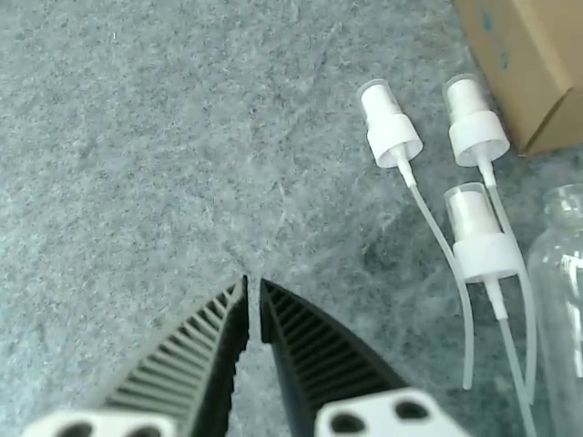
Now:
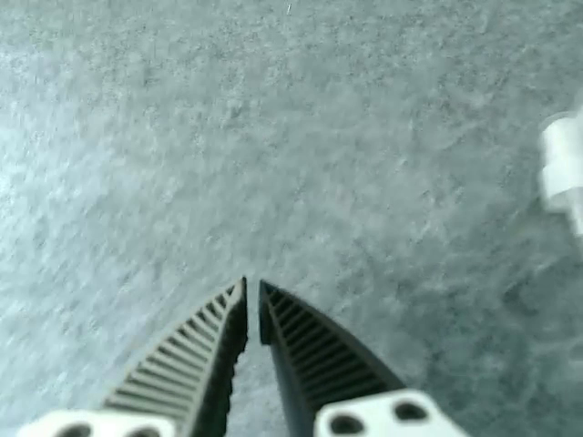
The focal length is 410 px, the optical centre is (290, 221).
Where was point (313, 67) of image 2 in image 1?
[150, 89]
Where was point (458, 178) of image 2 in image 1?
[302, 163]
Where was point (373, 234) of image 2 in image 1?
[237, 236]
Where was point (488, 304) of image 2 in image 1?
[349, 273]
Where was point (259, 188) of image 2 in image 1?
[121, 221]
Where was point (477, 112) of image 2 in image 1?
[306, 96]
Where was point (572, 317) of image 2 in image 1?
[423, 263]
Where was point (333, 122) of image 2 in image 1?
[180, 138]
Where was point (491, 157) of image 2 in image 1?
[326, 136]
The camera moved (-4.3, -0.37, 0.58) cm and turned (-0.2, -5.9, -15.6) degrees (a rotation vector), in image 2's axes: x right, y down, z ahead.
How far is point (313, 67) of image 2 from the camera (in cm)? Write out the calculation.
In image 1: (150, 89)
Lens distortion: small
With the camera's turn undone = (150, 89) rotated by (0.2, 5.9, 15.6) degrees = (234, 64)
Shift in x = 234 - 313 = -79 px
Pixels from centre = 234 - 290 = -56 px
Depth = (focal length * move right - pixels from centre * move ahead) / shift = (410 * (-4.3) - (-56) * 0.58) / (-79) = (-1763 - (-32.48)) / (-79) = -1730.52 / (-79) = 21.9 cm
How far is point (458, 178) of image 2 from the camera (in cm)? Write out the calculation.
In image 1: (302, 163)
Lens distortion: small
With the camera's turn undone = (302, 163) rotated by (0.2, 5.9, 15.6) degrees = (360, 172)
Shift in x = 360 - 458 = -98 px
Pixels from centre = 360 - 290 = 70 px
Depth = (focal length * move right - pixels from centre * move ahead) / shift = (410 * (-4.3) - 70 * 0.58) / (-98) = (-1763 - 40.6) / (-98) = -1803.6 / (-98) = 18.4 cm
